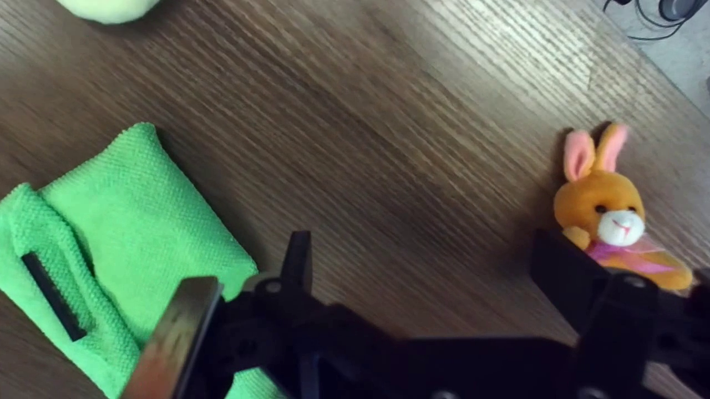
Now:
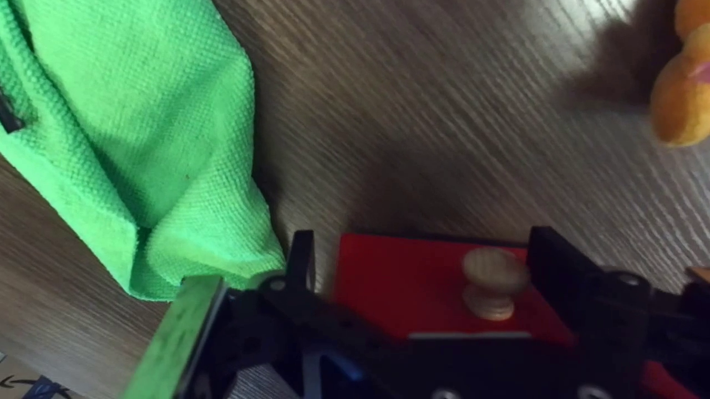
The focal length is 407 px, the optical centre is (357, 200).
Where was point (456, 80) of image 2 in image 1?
[411, 259]
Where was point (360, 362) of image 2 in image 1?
on the gripper
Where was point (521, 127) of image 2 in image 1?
[466, 287]
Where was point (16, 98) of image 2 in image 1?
[81, 314]
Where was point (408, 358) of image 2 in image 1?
on the gripper
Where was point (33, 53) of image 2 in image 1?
[95, 279]
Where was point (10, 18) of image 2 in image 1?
[79, 257]
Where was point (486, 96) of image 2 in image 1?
[435, 268]
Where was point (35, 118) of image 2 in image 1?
[94, 326]
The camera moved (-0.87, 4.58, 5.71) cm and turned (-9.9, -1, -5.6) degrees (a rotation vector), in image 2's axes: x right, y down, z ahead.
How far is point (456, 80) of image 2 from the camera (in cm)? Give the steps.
Same point in image 1: (411, 259)
Lens distortion: small
With the camera's turn undone = (411, 259) rotated by (9.9, 1, 5.6) degrees = (415, 194)
Parallax in y = 194 - 80 = 114 px
Pixels from centre = 194 - 200 = -6 px
Depth = (focal length · move down - pixels from centre · move ahead) / parallax = (407 · 4.58 - (-6) · 5.71) / 114 = (1864.06 - (-34.26)) / 114 = 1898.32 / 114 = 16.7 cm
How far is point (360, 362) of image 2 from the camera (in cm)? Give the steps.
Same point in image 1: it moves with the camera, so can't triangulate
Estimated depth ≈ 7.9 cm
